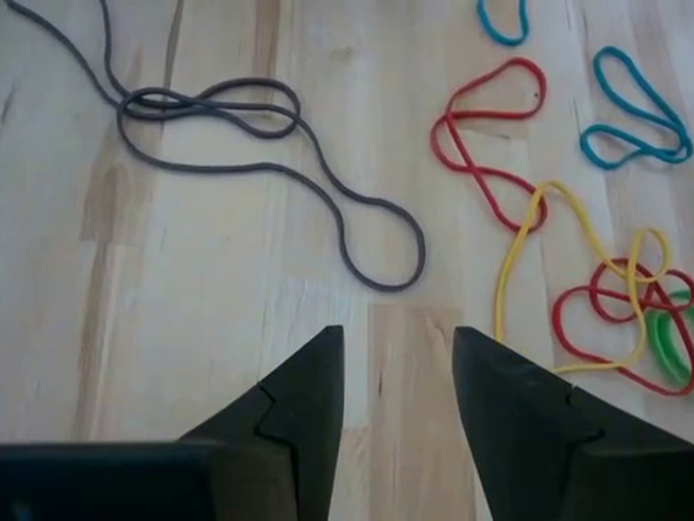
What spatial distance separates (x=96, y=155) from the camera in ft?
0.600

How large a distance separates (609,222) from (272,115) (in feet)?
0.581

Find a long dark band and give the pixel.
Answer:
[266,159]

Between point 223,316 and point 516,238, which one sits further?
point 516,238

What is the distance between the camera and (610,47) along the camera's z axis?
0.917ft

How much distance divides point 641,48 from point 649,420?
0.227 m

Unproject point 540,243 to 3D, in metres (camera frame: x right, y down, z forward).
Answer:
(0.093, -0.008, 0.223)

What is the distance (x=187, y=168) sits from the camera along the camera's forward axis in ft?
0.625

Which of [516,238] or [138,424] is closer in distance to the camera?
[138,424]

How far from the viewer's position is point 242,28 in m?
0.218

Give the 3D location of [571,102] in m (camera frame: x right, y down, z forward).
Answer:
(0.126, -0.088, 0.258)

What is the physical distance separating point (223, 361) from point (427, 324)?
83 millimetres

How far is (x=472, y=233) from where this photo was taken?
215 mm

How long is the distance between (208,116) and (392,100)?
0.284ft

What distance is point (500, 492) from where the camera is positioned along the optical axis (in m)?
0.079

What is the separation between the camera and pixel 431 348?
19.3cm

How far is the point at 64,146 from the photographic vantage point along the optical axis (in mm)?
181

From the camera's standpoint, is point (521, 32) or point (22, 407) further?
point (521, 32)
